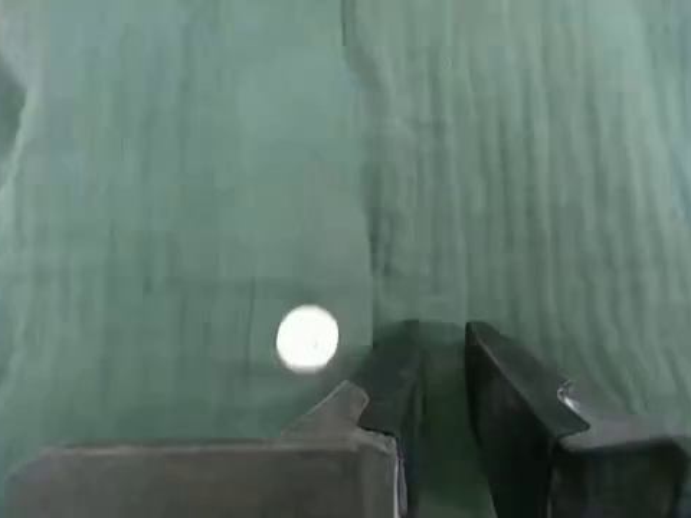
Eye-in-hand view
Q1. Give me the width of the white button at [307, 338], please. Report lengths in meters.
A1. about 0.015 meters

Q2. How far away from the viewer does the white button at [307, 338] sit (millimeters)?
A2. about 112 millimeters

